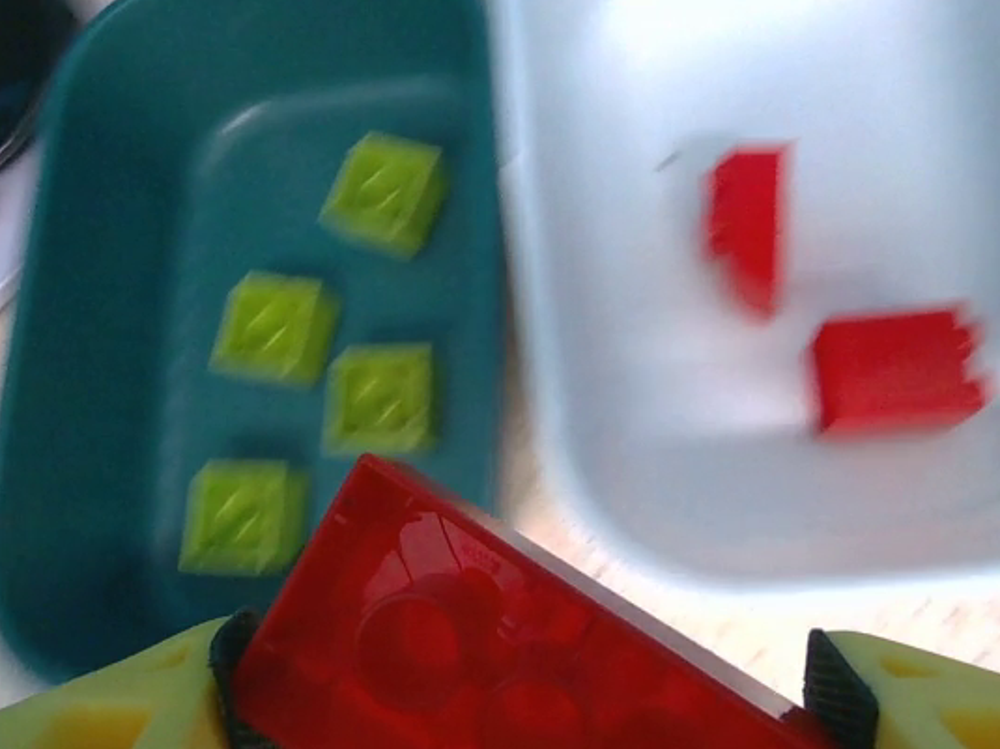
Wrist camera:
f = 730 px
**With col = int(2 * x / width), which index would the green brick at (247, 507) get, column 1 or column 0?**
column 0

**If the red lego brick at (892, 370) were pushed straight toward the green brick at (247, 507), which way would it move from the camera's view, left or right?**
left

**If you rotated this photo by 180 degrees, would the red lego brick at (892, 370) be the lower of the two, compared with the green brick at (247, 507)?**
yes

